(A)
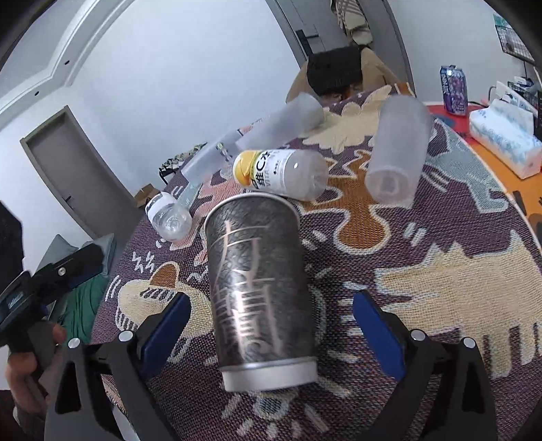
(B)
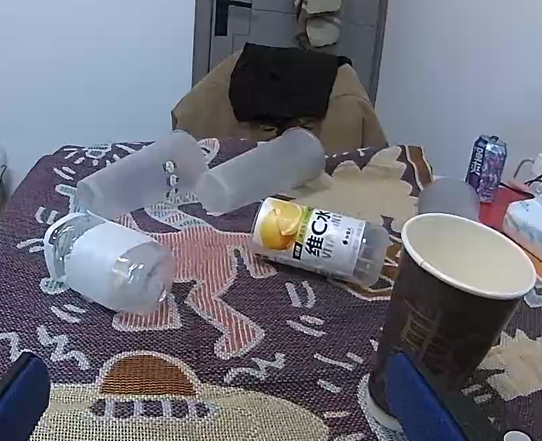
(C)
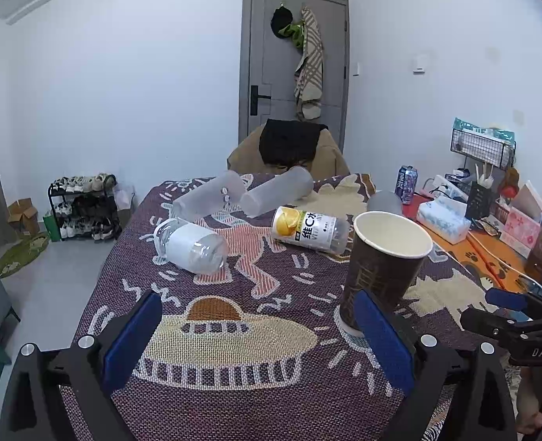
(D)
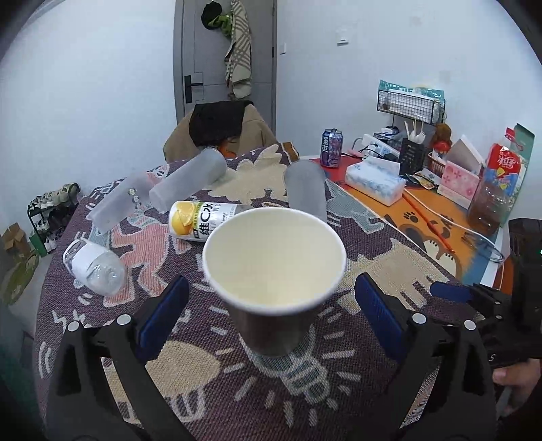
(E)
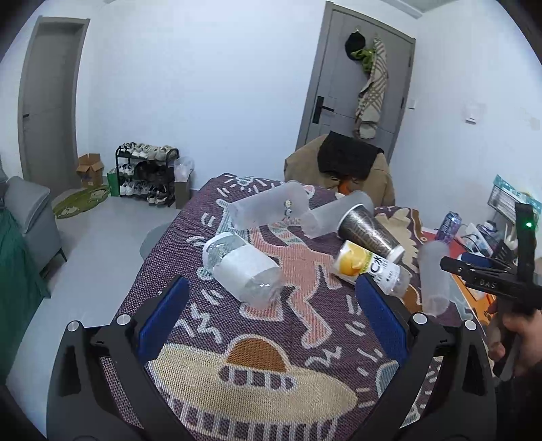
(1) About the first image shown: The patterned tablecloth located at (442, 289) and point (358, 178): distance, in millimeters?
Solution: approximately 176 mm
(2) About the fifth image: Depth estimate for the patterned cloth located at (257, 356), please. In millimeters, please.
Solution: approximately 200 mm
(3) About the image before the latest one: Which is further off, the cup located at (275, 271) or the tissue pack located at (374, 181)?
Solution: the tissue pack
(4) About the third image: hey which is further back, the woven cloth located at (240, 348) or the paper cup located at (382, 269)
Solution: the woven cloth
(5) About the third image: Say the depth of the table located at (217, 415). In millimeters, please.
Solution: approximately 166 mm
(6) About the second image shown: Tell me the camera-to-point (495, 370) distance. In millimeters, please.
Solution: approximately 328 mm
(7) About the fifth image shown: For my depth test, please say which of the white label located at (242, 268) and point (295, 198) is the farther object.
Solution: point (295, 198)
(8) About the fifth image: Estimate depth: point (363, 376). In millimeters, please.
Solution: approximately 184 mm
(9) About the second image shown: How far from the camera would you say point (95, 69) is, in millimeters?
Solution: approximately 1652 mm
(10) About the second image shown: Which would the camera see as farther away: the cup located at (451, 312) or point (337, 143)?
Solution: point (337, 143)
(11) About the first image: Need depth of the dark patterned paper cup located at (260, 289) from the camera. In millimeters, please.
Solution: approximately 123 mm
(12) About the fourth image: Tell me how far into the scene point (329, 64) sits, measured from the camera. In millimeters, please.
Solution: approximately 1017 mm
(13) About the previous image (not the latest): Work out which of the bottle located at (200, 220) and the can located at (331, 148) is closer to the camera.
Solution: the bottle
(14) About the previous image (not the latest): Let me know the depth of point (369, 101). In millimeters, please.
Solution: approximately 885 mm
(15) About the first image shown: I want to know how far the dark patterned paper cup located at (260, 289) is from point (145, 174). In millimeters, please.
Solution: approximately 2757 mm
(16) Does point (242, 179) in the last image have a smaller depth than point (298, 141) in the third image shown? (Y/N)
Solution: Y
